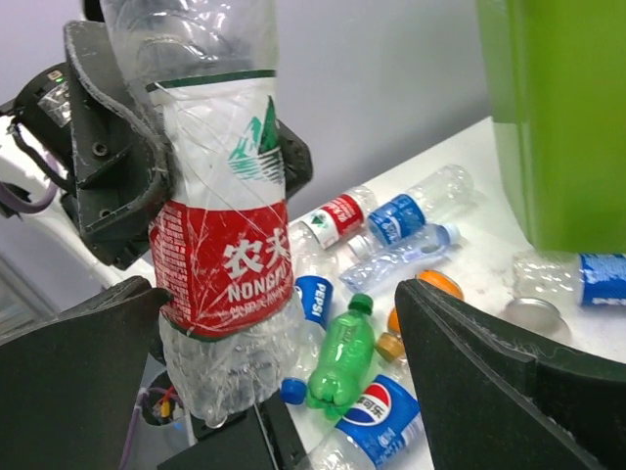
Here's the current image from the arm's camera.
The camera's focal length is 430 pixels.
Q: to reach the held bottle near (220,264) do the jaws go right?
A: No.
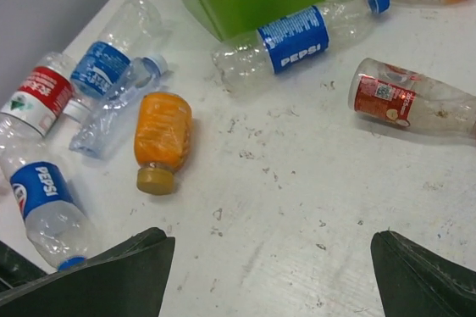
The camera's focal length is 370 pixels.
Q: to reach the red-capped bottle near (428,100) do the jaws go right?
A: Yes.
